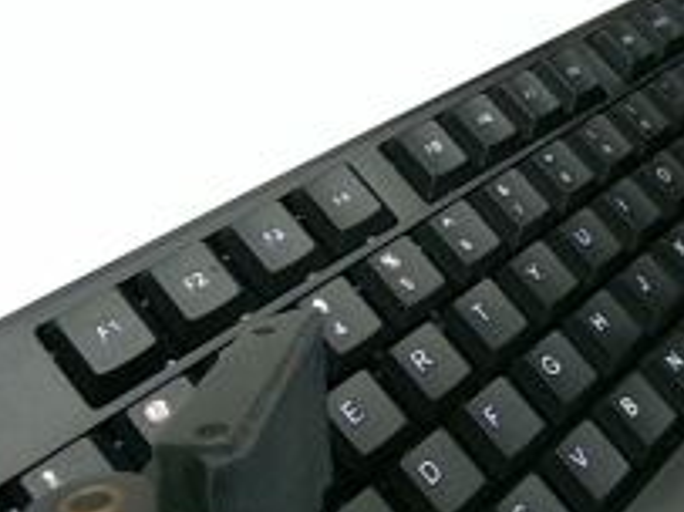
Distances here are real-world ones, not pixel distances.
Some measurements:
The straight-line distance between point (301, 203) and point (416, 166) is 3.0 cm.
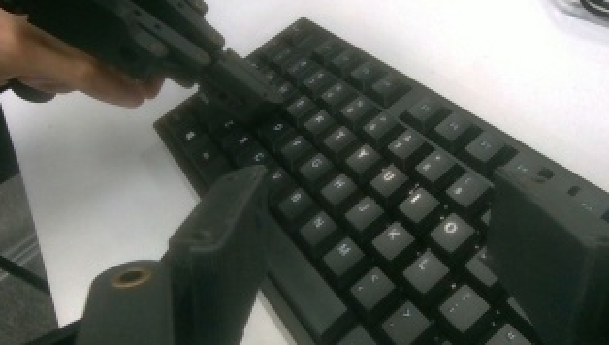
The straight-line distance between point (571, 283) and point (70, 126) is 35.4 cm.
